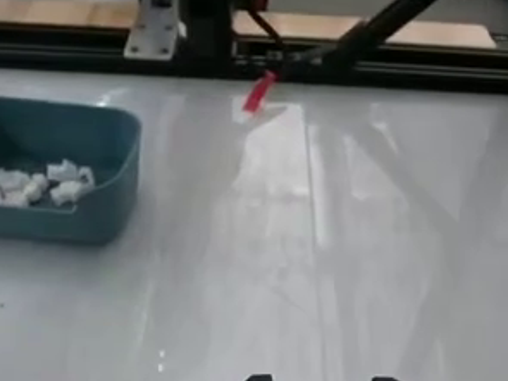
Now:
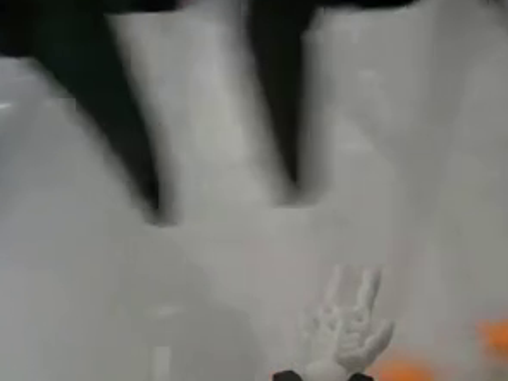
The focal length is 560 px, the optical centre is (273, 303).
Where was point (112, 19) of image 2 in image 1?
moved
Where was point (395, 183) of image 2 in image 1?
[482, 278]
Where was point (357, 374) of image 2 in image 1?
on the gripper
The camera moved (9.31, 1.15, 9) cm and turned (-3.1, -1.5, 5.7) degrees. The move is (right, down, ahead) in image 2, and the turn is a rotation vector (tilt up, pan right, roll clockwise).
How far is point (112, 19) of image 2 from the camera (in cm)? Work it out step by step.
Same point in image 1: it moved, so can't triangulate
Estimated depth: about 11.4 cm
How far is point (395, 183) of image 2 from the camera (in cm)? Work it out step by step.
Same point in image 1: (482, 278)
Lens distortion: small
With the camera's turn undone = (482, 278) rotated by (3.1, 1.5, -5.7) degrees = (495, 225)
Parallax in x = 495 - 395 = 100 px
Pixels from centre = 495 - 273 = 222 px
Depth = (focal length * move right - pixels from centre * move ahead) / parallax = (560 * 9.31 - 222 * 9) / 100 = (5213.6 - 1998) / 100 = 3215.6 / 100 = 32.2 cm
